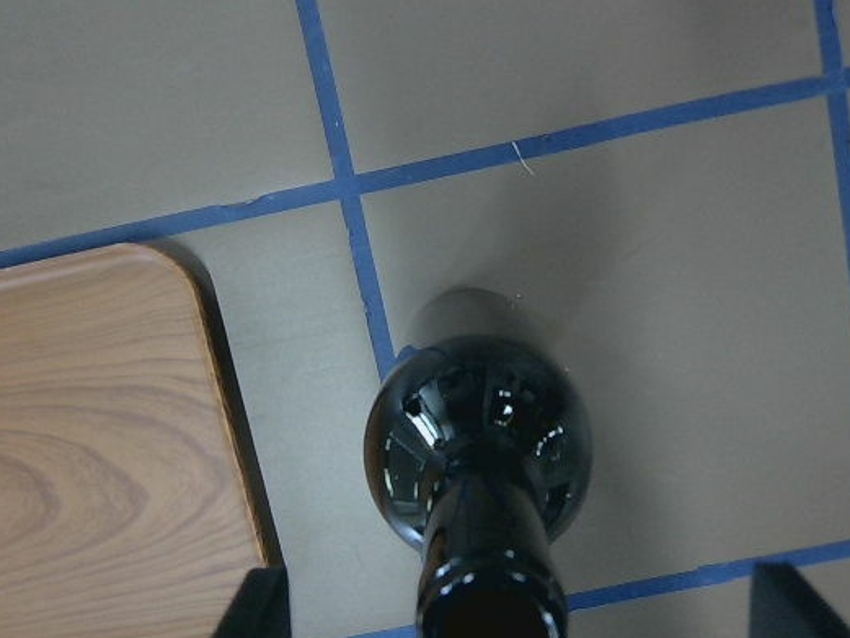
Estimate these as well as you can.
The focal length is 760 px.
* **fingertips → the bottle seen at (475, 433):** 56 millimetres
